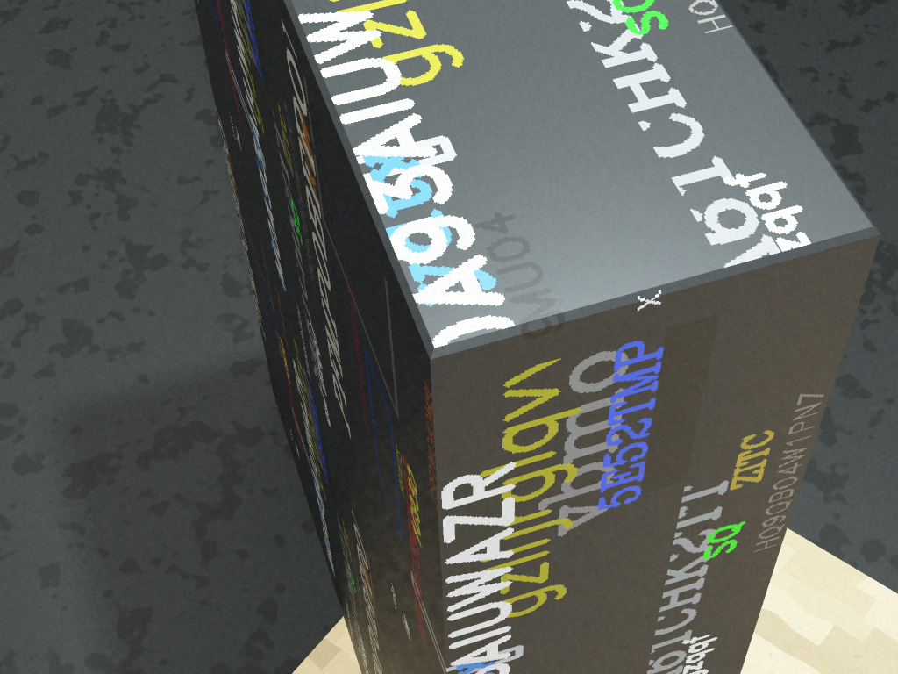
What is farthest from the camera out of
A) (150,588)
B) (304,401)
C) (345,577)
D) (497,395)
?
(150,588)

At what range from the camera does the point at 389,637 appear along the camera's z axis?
0.989 feet

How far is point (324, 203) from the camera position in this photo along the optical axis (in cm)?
21.1

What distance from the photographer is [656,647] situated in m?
0.24

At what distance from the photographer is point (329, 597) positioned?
0.45m

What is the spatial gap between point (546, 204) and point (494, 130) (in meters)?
0.01

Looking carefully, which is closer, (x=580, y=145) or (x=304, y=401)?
(x=580, y=145)

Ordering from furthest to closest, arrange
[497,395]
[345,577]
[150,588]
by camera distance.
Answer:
[150,588] → [345,577] → [497,395]

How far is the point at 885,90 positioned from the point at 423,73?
43.8 centimetres

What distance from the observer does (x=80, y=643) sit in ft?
1.44

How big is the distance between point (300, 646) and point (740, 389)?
0.914 ft

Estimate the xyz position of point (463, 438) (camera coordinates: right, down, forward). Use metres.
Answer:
(0.002, 0.012, 0.172)

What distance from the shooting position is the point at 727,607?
23.6cm

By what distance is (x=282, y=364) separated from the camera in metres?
0.40

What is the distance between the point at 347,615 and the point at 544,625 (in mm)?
209

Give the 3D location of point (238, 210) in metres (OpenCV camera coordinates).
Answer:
(-0.060, -0.036, 0.411)

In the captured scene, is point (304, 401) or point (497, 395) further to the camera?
point (304, 401)

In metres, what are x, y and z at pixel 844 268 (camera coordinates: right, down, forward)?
(0.047, -0.008, 0.170)

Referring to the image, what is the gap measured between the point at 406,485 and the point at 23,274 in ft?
1.18

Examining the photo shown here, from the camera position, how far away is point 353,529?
31.7 cm

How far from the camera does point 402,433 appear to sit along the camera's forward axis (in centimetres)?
19.6

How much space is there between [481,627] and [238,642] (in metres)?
0.24
